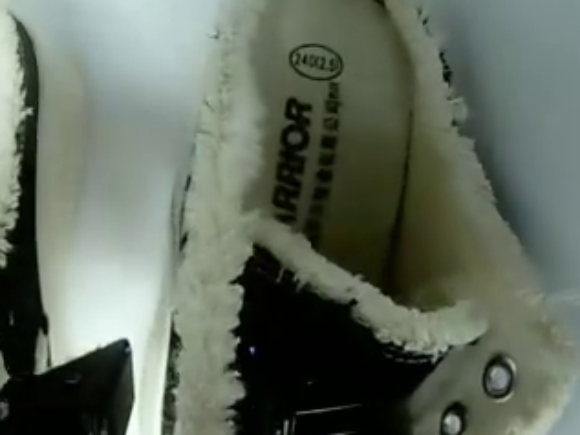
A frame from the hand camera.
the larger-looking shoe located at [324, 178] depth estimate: 4.9 inches.
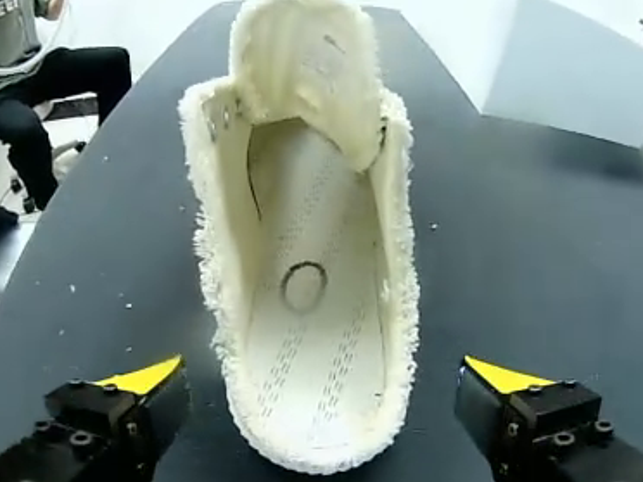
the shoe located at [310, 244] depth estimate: 7.8 inches.
